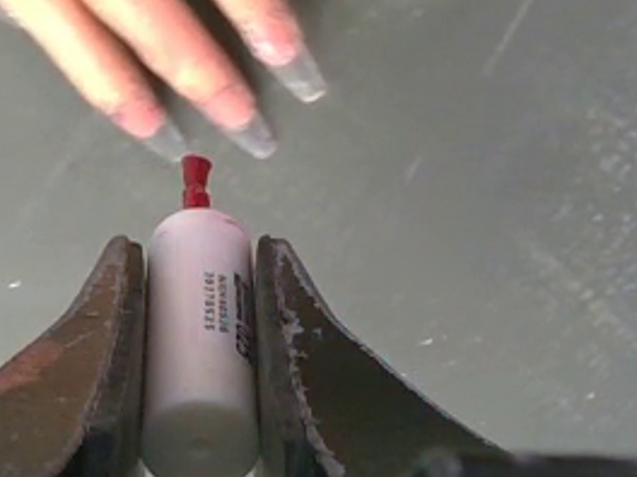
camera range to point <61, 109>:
242 mm
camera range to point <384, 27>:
220 mm
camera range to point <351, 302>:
246 mm
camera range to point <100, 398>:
86 mm
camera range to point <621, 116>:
218 mm
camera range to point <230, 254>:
137 mm
